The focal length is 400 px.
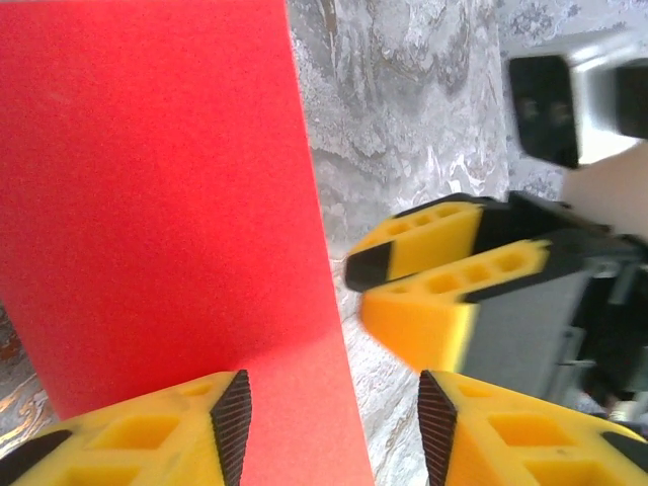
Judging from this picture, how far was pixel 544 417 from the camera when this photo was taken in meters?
0.068

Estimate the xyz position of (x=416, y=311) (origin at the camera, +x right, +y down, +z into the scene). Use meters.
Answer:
(0.028, 0.022, 0.126)

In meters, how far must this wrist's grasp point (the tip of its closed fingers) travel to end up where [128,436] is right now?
0.044

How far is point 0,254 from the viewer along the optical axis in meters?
0.073

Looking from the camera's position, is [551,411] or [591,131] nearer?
[551,411]

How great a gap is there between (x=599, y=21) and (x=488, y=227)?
47.9 cm

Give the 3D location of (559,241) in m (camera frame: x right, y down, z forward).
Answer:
(0.077, -0.001, 0.132)

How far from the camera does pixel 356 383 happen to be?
232mm

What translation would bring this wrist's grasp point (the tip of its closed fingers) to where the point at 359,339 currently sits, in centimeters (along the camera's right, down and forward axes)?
(1.7, 2.2, 14.1)

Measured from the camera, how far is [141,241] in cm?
8.2

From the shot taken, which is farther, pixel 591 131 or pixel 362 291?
pixel 362 291

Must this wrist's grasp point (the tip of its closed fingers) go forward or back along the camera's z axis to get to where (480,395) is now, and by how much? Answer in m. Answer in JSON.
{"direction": "back", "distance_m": 0.017}

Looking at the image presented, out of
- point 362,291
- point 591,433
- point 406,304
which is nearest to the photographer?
point 591,433

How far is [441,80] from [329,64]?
0.553 feet

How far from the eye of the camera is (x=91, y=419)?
67 mm

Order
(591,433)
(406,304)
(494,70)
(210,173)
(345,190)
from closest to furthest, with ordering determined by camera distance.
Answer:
1. (591,433)
2. (210,173)
3. (406,304)
4. (345,190)
5. (494,70)

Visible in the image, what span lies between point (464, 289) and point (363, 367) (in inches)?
5.15

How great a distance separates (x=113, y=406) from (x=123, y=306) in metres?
0.021

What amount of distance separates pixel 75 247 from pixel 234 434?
0.051 metres

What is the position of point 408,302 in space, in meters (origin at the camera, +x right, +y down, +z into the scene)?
(0.026, 0.019, 0.128)

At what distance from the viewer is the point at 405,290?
0.135 meters

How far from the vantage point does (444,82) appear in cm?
34.0

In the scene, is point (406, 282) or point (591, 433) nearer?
point (591, 433)

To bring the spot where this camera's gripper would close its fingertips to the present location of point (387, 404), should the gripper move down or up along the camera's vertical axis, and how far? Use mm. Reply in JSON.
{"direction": "down", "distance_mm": 73}

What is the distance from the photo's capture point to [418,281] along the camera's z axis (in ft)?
0.443

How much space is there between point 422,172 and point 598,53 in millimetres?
183

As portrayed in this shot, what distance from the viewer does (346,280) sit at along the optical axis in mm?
172
